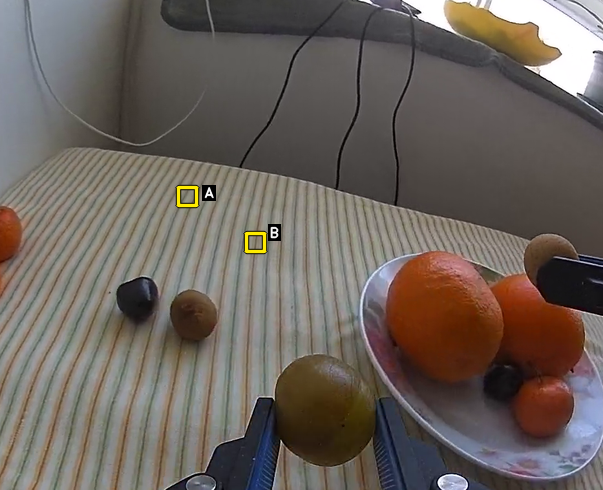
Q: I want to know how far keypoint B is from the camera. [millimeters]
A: 295 millimetres
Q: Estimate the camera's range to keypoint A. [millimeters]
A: 325 millimetres
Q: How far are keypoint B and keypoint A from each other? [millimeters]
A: 79 millimetres
